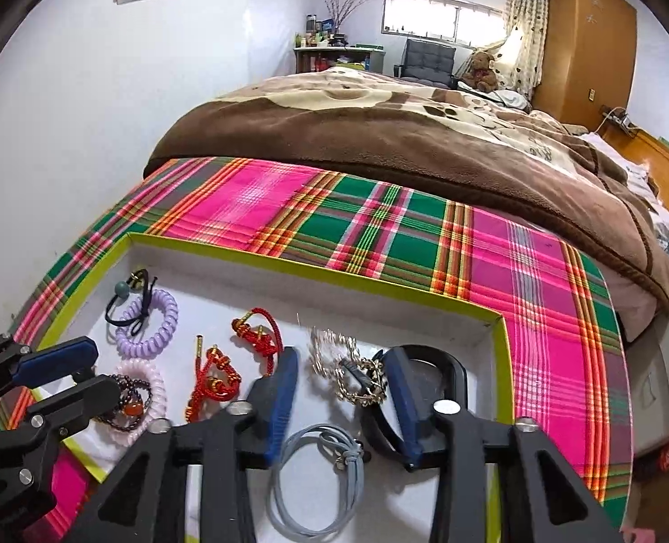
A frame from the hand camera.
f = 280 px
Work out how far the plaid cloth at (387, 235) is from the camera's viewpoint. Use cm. The plaid cloth at (387, 235) has a depth from the camera of 22.3 centimeters.
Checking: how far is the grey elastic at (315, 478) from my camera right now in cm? The camera is separated from the grey elastic at (315, 478) by 10.2 centimeters.
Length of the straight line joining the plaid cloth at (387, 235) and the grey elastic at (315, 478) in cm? Taking depth into account, the plaid cloth at (387, 235) and the grey elastic at (315, 478) are 18.2 centimeters apart.
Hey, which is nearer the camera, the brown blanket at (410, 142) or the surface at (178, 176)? Checking the brown blanket at (410, 142) against the surface at (178, 176), the one with less depth is the surface at (178, 176).
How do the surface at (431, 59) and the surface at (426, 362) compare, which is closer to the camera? Of the two, the surface at (431, 59) and the surface at (426, 362), the one nearest the camera is the surface at (426, 362).
